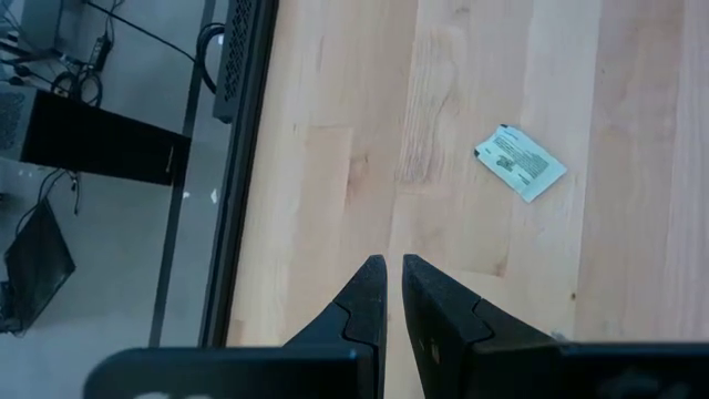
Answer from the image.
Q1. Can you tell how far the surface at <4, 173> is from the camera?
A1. roughly 233.5 centimeters

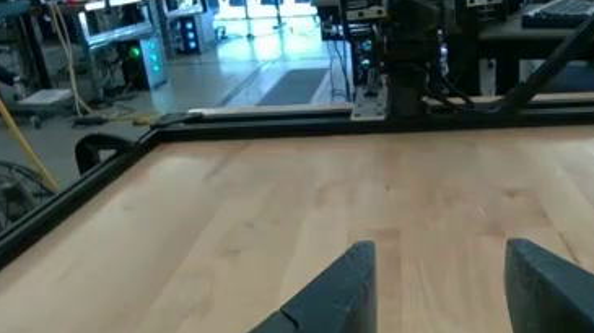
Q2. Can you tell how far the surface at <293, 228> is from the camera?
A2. roughly 52.4 centimeters

